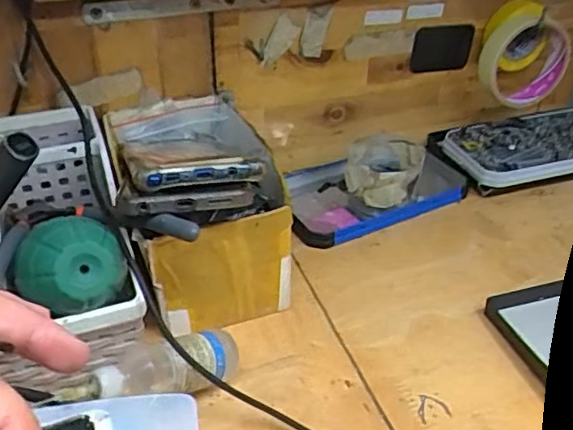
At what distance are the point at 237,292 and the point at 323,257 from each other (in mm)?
104

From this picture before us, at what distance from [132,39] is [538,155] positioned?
14.07 inches

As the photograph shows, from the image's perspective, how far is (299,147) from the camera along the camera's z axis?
22.70 inches

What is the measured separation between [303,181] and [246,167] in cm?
20.3

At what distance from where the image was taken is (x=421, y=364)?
1.315 ft

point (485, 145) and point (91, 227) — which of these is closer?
point (91, 227)

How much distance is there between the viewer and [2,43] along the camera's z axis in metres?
0.447

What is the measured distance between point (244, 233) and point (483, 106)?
0.313m

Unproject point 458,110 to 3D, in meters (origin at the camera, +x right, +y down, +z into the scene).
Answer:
(0.165, -0.100, 0.587)

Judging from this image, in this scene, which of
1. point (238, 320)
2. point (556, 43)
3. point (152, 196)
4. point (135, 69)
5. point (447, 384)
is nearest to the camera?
point (152, 196)

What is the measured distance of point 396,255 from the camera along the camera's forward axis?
493mm

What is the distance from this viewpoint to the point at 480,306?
0.439 m

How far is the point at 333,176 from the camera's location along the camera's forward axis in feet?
1.882

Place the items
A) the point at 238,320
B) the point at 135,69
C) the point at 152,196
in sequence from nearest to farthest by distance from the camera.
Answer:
the point at 152,196, the point at 238,320, the point at 135,69

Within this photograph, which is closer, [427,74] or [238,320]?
[238,320]

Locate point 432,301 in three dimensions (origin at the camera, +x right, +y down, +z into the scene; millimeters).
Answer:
(107, 63, 449)

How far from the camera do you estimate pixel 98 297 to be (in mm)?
334

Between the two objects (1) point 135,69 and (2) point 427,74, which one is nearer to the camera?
(1) point 135,69

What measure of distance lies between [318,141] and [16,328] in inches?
15.34

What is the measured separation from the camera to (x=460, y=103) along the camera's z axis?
58.2cm

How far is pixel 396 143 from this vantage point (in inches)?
21.23

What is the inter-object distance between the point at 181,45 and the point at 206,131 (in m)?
0.073

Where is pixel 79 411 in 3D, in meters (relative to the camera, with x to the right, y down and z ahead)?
(-0.073, 0.069, 0.217)
